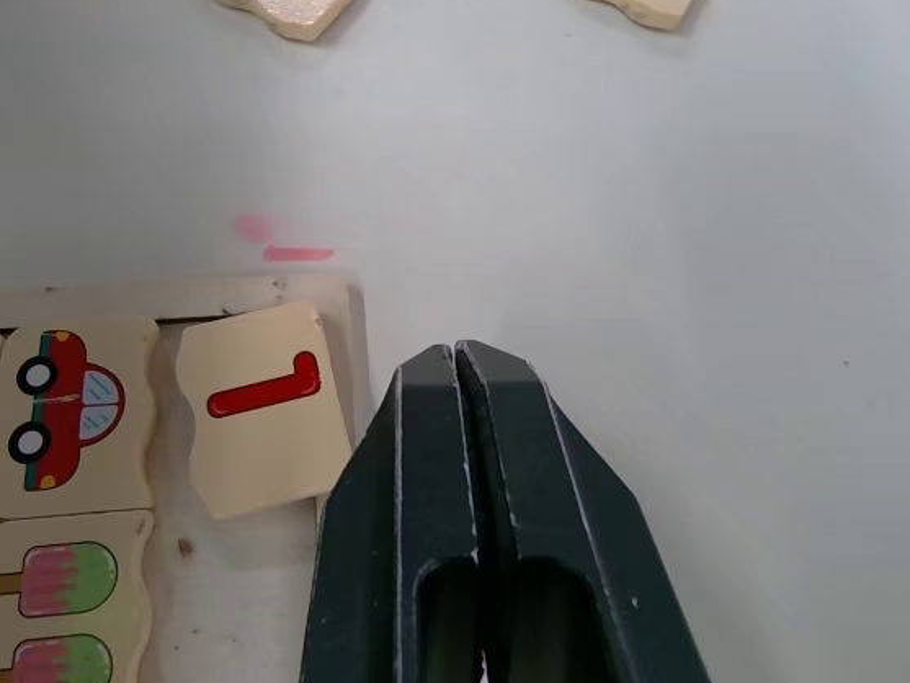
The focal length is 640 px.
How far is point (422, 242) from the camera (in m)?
0.137
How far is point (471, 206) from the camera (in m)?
0.141
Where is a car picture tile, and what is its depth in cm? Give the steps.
Position in the image: (74, 410)
Opposite edges: (68, 511), (72, 325)
Size in the image = √((72 - 68)² + (511 - 325)²) = 186 px
True size ≈ 3.4 cm
Depth = focal length · true size / size in the image = 640 · 3.4 / 186 = 11.7 cm
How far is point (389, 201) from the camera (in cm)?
14.0
